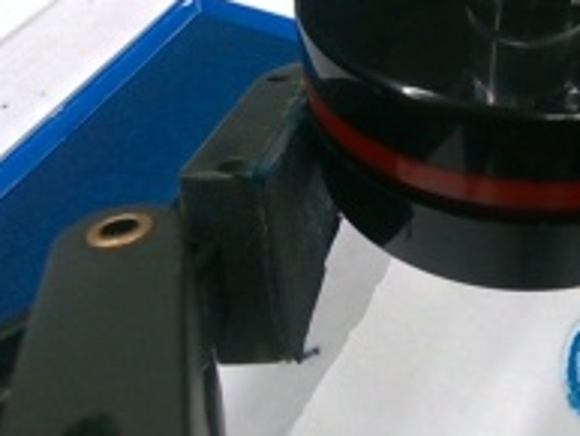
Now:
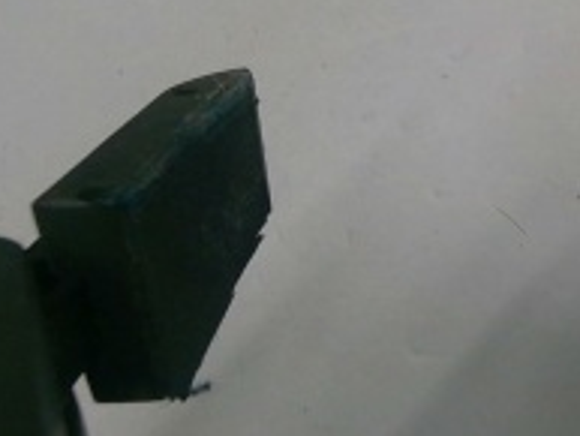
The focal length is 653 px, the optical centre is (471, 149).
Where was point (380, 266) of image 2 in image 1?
out of view
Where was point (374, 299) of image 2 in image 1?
out of view
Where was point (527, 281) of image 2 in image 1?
out of view
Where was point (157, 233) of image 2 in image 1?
on the gripper
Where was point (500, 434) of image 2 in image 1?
out of view
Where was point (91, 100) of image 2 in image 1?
out of view
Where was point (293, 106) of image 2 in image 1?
out of view
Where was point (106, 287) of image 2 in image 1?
on the gripper
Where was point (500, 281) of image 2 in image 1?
out of view
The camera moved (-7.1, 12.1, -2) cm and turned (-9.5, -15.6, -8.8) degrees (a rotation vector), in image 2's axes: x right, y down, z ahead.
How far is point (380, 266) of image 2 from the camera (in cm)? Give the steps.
In image 1: out of view, so can't triangulate
Depth ≈ 14.2 cm
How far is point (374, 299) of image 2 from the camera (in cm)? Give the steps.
In image 1: out of view, so can't triangulate
Depth ≈ 13.8 cm
